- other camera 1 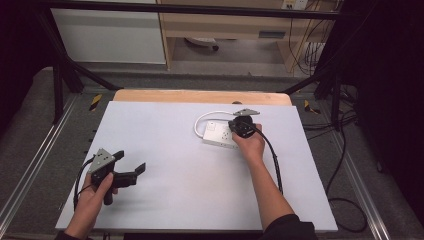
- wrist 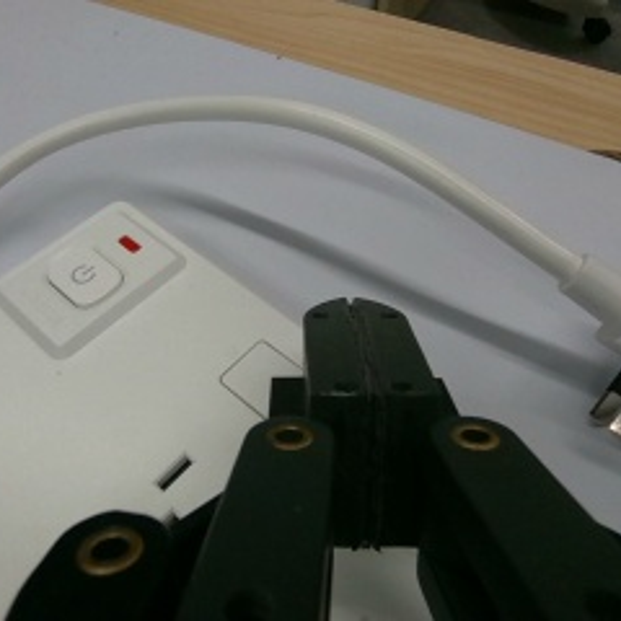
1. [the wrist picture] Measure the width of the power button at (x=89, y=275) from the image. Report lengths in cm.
1.3 centimetres
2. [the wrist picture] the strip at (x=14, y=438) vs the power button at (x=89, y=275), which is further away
the power button
